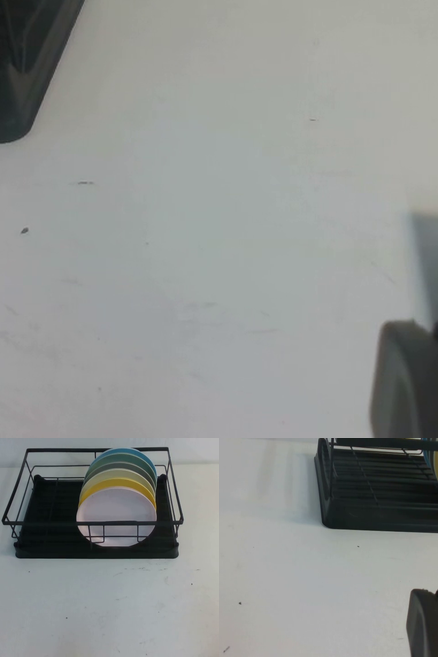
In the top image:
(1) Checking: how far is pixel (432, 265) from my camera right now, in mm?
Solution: 327
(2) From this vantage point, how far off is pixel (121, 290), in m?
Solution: 0.308
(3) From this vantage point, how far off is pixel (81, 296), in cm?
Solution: 30.5
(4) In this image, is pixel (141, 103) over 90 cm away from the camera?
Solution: No
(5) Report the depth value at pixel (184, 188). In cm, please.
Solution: 36.8
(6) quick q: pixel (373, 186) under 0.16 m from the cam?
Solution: No
